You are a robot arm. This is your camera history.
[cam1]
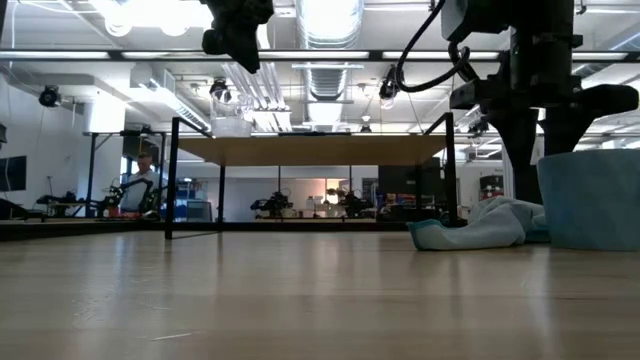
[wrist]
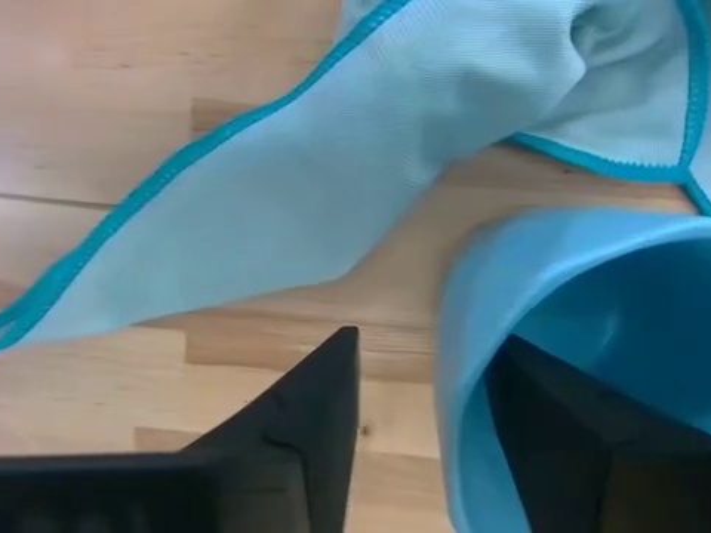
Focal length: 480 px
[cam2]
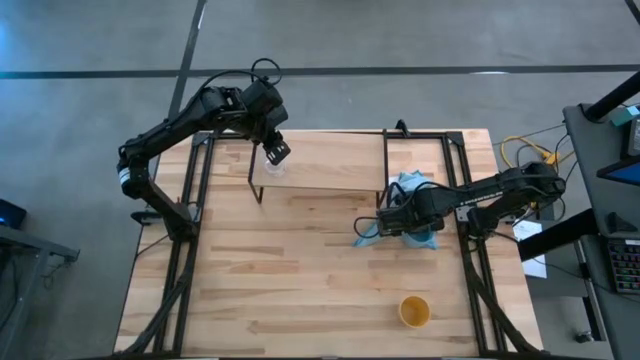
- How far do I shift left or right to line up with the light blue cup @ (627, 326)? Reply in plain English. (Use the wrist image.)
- Should be 7.4 cm right.
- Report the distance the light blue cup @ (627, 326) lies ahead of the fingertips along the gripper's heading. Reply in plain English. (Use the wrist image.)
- About 5.6 cm.
